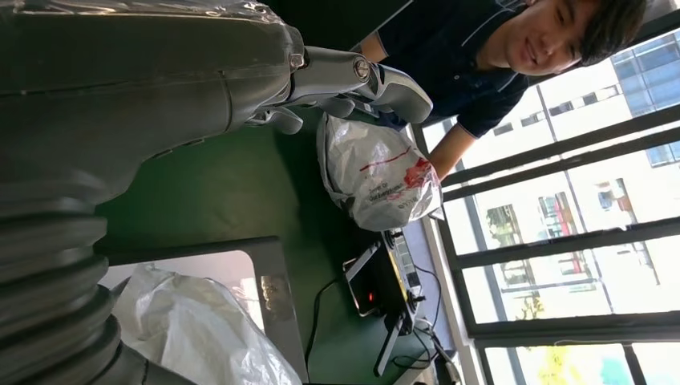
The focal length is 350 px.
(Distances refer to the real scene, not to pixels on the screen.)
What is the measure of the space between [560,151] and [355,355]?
2746 millimetres

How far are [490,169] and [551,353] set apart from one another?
1482 millimetres

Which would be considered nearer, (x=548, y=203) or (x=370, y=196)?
(x=370, y=196)

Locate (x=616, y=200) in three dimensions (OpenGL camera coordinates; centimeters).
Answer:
(192.7, -3.4, -239.2)

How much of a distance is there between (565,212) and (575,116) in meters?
0.721

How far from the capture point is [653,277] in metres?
2.239

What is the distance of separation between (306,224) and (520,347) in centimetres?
285.9

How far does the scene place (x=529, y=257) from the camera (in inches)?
106.56

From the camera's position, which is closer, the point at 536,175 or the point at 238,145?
the point at 238,145

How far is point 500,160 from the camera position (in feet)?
9.517

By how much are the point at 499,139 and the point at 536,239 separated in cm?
87.6

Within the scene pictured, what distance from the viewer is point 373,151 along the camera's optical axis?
0.522 metres

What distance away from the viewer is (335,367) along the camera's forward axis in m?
0.434

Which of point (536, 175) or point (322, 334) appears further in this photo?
point (536, 175)

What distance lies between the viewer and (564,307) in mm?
2532

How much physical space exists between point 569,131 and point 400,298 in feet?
8.934

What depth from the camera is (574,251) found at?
8.282 ft

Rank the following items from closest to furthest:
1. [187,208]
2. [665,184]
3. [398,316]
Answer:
[187,208] < [398,316] < [665,184]

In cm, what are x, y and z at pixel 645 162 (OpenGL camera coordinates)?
(205.9, 22.8, -230.7)

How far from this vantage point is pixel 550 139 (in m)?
2.679

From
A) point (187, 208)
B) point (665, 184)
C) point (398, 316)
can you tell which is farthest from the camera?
point (665, 184)

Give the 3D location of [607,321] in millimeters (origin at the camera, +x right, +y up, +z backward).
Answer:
(1819, -855, -2333)

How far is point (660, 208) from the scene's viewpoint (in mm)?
2242
